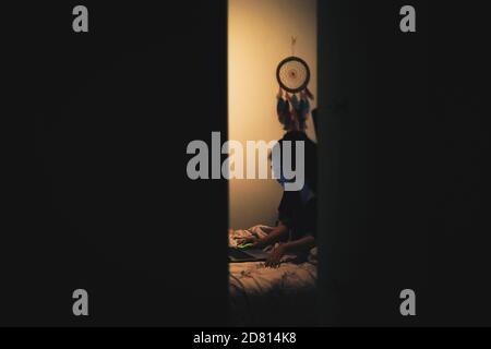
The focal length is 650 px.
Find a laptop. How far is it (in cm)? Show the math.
Position in the image: (246, 255)
Edge pixels: (228, 254), (266, 255)
Size in the image = sqrt((266 - 228)**2 + (255 - 254)**2) = 38 px
True size ~ 14.1 cm
Depth = focal length * true size / size in the image = 650 * 14.1 / 38 = 241.2 cm
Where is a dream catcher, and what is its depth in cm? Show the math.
Position in the image: (294, 91)
Edge pixels: (292, 37), (294, 129)
Size in the image = sqrt((294 - 292)**2 + (129 - 37)**2) = 92 px
True size ~ 43.3 cm
Depth = focal length * true size / size in the image = 650 * 43.3 / 92 = 305.9 cm
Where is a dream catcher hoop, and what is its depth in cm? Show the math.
Position in the image: (292, 74)
Edge pixels: (290, 56), (296, 92)
Size in the image = sqrt((296 - 290)**2 + (92 - 56)**2) = 36 px
True size ~ 17.2 cm
Depth = focal length * true size / size in the image = 650 * 17.2 / 36 = 310.6 cm
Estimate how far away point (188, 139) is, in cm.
158.3
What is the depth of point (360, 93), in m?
1.623
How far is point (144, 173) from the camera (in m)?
1.579
